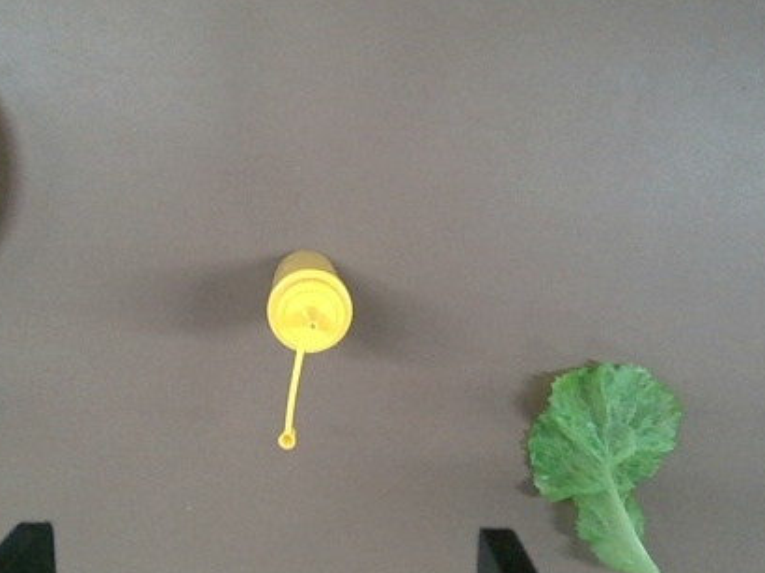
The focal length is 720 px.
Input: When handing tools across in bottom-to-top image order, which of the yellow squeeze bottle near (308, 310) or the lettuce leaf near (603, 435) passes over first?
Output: the lettuce leaf
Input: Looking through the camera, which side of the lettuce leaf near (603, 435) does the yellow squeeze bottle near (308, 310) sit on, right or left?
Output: left
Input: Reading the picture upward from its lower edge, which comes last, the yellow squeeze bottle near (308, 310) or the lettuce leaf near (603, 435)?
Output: the yellow squeeze bottle
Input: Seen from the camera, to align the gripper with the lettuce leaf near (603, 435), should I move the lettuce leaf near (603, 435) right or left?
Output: left
